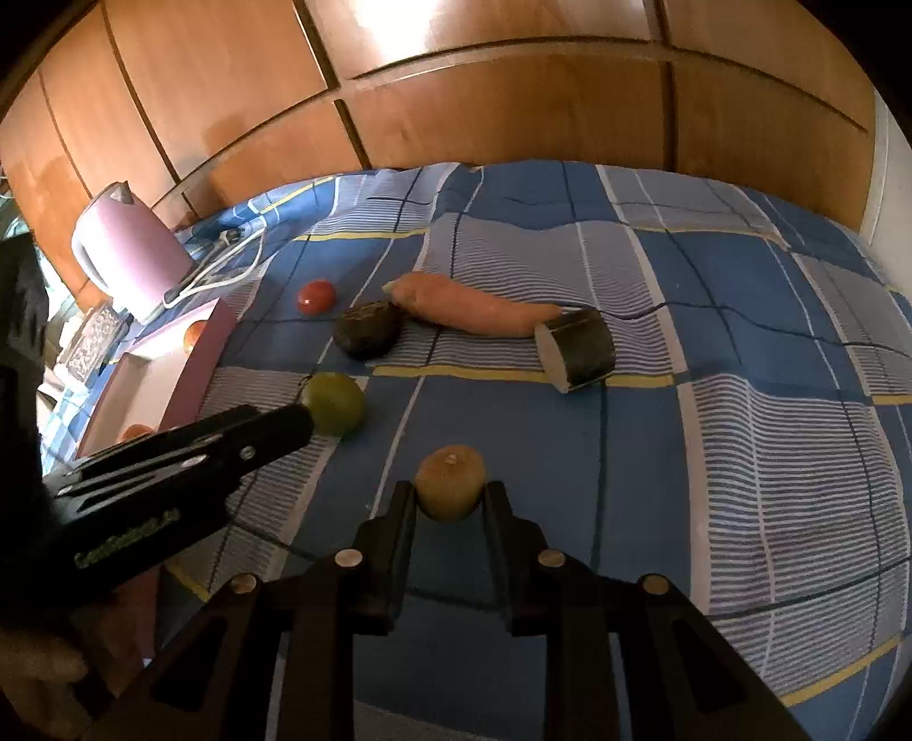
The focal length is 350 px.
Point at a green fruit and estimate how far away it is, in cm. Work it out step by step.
Position in the image: (334, 402)
Endpoints: (319, 371), (350, 433)
Size in the image = √((350 − 319)² + (433 − 371)²) = 69 px
True size ≈ 3.4 cm
Distance = focal length × true size / size in the image = 350 × 3.4 / 69 = 17.2 cm
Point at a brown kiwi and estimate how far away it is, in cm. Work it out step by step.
Position in the image: (451, 482)
Endpoints: (440, 448), (462, 519)
Size in the image = √((462 − 440)² + (519 − 448)²) = 74 px
True size ≈ 2.6 cm
Distance = focal length × true size / size in the image = 350 × 2.6 / 74 = 12.3 cm
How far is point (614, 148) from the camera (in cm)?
29.8
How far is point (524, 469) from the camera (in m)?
0.141
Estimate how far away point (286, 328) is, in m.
0.251
